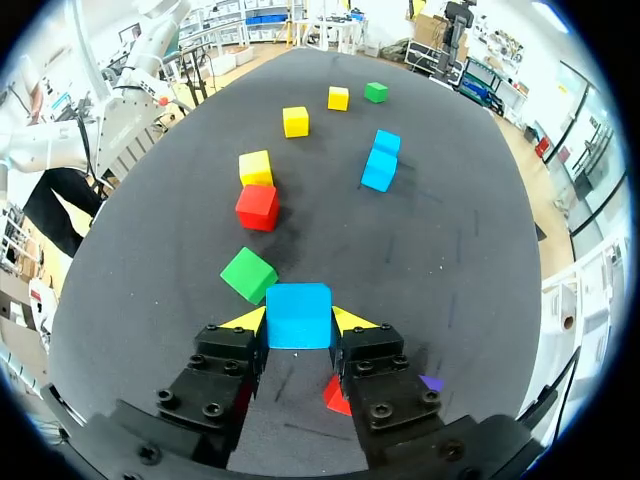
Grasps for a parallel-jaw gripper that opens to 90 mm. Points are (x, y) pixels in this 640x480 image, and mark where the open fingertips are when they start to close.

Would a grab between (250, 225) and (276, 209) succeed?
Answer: No

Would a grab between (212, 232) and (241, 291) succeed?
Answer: No

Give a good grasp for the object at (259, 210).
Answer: [[238, 232], [288, 203]]

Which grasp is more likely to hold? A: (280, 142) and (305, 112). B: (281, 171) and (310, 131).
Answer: A

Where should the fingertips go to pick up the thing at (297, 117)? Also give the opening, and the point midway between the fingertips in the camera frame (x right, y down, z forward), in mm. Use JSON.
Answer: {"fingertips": [[276, 127], [315, 125]], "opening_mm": 52, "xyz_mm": [-15, -143, 256]}

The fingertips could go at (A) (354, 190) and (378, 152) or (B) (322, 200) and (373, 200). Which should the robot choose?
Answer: A

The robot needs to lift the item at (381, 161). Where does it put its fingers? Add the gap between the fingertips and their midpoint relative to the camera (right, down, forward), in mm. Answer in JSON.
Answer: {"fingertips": [[356, 166], [399, 183]], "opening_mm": 51, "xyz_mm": [77, -64, 215]}

